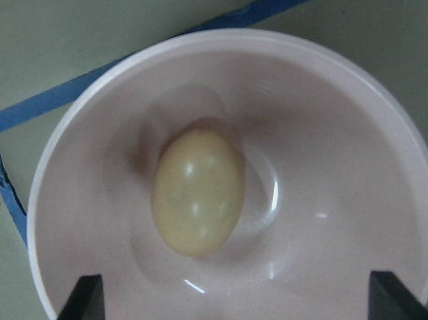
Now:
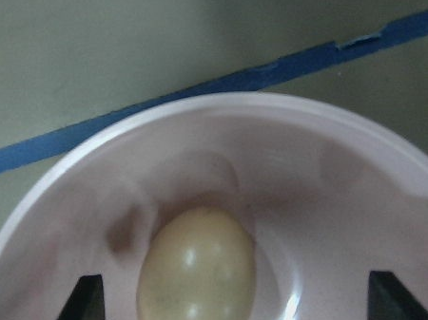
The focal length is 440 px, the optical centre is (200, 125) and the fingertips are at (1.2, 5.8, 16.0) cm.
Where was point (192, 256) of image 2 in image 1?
[191, 167]
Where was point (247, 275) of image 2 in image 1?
[237, 179]
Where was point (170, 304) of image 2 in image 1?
[178, 203]
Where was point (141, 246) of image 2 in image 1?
[150, 166]
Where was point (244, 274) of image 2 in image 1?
[234, 179]
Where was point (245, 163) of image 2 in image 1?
[229, 92]
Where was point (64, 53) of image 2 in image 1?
[68, 14]
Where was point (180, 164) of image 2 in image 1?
[175, 97]
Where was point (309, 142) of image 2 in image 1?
[281, 70]
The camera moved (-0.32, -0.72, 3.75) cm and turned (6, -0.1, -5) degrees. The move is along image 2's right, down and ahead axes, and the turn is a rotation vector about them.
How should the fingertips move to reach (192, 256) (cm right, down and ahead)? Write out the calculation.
In image 1: (191, 167)
Lens distortion: small
Corrected for the turn = (191, 167) rotated by (-6, 0.1, 5) degrees = (186, 213)
Parallax in y = 213 − 256 = -43 px
Pixels from centre = 213 − 125 = 88 px
Depth = (focal length × move down − pixels from centre × move ahead) ÷ parallax = (440 × (-0.72) − 88 × 3.75) ÷ (-43) = (-316.8 − 330) ÷ (-43) = -646.8 ÷ (-43) = 15.0 cm
Right of the camera = (x − centre x) × depth ÷ focal length = (192 − 200) × 15.0 ÷ 440 = -0.3 cm
Down from the camera = (y − centre y) × depth ÷ focal length = (256 − 125) × 15.0 ÷ 440 = 4.5 cm
Offset = (right, down, depth) − fingertips = (-0.3, 4.5, 15.0) − (1.2, 5.8, 16.0) = (-1.5, -1.3, -1.0) cm
Is that point where the fingertips would close? maybe
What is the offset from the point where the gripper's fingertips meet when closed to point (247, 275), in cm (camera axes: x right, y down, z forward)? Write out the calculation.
In image 1: (237, 179)
Lens distortion: small
Corrected for the turn = (237, 179) rotated by (-6, 0.1, 5) degrees = (232, 230)
Parallax in y = 230 − 275 = -45 px
Pixels from centre = 230 − 125 = 105 px
Depth = (focal length × move down − pixels from centre × move ahead) ÷ parallax = (440 × (-0.72) − 105 × 3.75) ÷ (-45) = (-316.8 − 393.75) ÷ (-45) = -710.55 ÷ (-45) = 15.8 cm
Right of the camera = (x − centre x) × depth ÷ focal length = (247 − 200) × 15.8 ÷ 440 = 1.7 cm
Down from the camera = (y − centre y) × depth ÷ focal length = (275 − 125) × 15.8 ÷ 440 = 5.4 cm
Offset = (right, down, depth) − fingertips = (1.7, 5.4, 15.8) − (1.2, 5.8, 16.0) = (0.5, -0.4, -0.2) cm
Is that point where the fingertips would close? yes
